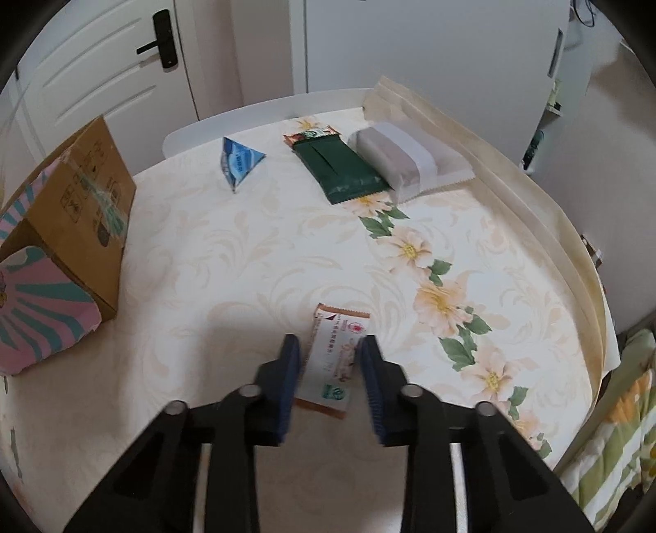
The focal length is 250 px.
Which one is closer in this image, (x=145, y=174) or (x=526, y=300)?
(x=526, y=300)

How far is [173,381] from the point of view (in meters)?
0.113

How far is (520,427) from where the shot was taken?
0.310 ft

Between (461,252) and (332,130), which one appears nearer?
(461,252)

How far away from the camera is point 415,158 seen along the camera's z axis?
16.8cm

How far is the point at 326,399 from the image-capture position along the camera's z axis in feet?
0.363

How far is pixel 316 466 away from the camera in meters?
0.094

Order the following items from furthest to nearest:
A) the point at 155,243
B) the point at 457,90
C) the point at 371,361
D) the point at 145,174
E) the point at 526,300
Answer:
the point at 457,90, the point at 145,174, the point at 155,243, the point at 526,300, the point at 371,361

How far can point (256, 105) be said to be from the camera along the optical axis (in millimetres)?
222

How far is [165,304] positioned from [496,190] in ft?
0.865

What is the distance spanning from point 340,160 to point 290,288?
12.9cm

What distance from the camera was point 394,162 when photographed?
0.175m

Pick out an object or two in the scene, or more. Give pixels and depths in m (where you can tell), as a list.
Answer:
- dark green packet [340,168]: 0.198 m
- blue triangular packet [238,162]: 0.188 m
- box [65,230]
- flowered tablecloth [410,253]: 0.158 m
- white wrapped pack [393,156]: 0.176 m

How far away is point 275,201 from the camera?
0.184 metres

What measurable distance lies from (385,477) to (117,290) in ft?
0.689

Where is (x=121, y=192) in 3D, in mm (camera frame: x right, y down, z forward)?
(-196, -82, 167)

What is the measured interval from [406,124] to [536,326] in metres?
0.206

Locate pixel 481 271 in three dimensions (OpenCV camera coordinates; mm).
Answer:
(106, -6, 151)
